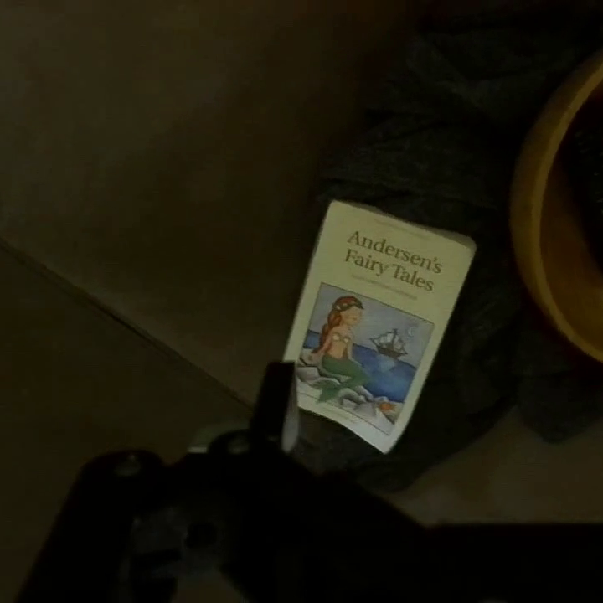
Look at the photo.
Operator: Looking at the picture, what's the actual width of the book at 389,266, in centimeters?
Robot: It measures about 12.6 centimeters.
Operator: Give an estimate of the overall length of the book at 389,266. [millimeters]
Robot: 197 millimeters end to end.
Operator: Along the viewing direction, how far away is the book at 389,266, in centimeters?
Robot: About 51.8 centimeters from the camera.
